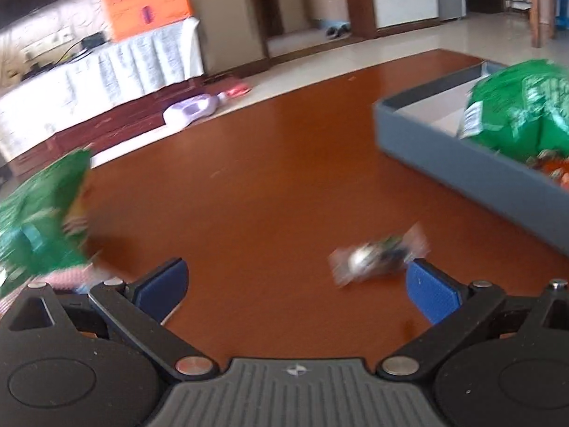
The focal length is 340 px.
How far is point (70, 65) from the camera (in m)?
1.338
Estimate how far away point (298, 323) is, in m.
0.165
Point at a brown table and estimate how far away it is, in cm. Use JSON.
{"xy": [262, 149], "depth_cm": 32.8}
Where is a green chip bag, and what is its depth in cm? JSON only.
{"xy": [38, 224], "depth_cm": 18.3}
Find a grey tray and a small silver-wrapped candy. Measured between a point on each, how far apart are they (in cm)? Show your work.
Grey tray: at (486, 173), depth ≈ 19.7 cm
Small silver-wrapped candy: at (376, 257), depth ≈ 18.7 cm
Gap across the image ≈ 9.1 cm
Depth gap = 19.7 - 18.7 = 1.0 cm
Straight-line distance = √(gap across the image² + depth gap²) = √(9.1² + 1.0²) = 9.2 cm
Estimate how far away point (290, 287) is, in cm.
18.8
